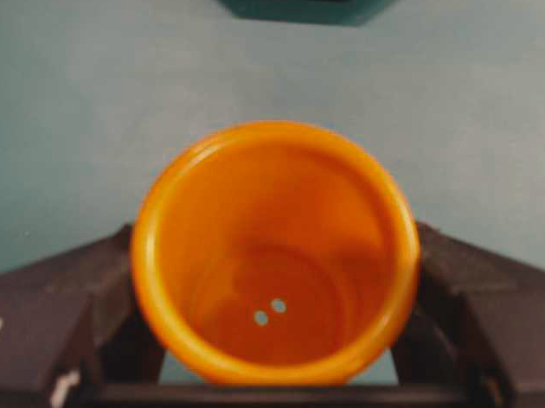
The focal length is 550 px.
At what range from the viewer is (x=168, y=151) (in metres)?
0.30

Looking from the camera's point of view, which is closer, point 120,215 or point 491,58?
point 120,215

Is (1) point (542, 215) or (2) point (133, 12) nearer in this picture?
(1) point (542, 215)

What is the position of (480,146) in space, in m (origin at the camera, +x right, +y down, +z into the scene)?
(0.116, -0.032, 0.307)

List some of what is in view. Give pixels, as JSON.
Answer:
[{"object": "cup", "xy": [276, 252]}]

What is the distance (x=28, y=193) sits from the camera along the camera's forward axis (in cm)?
28.2

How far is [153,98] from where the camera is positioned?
12.25 inches

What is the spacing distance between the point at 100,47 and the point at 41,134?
0.07m

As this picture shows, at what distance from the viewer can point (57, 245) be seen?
270mm

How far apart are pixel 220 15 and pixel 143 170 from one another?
0.385ft

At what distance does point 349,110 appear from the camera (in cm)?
31.4

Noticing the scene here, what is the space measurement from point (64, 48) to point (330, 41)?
160mm

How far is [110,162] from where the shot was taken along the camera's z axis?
0.957ft

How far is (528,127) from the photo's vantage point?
315 mm

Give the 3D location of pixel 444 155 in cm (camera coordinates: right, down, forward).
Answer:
(9.4, -2.7, 30.3)

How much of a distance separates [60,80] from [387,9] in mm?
206

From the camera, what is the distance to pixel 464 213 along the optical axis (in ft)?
0.94
